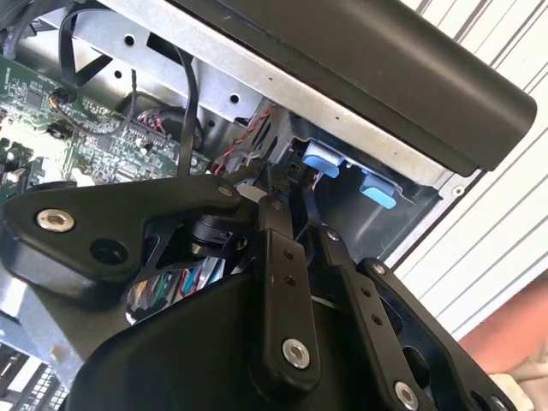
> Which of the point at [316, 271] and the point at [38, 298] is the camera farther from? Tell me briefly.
The more distant is the point at [316, 271].
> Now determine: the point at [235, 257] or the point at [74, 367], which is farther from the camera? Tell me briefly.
The point at [235, 257].
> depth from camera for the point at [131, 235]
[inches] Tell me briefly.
3.0 inches.
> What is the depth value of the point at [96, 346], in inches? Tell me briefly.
I'd say 2.5 inches.
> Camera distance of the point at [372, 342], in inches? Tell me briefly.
It's about 3.0 inches away.
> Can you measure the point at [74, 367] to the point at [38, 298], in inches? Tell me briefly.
It's about 0.6 inches.
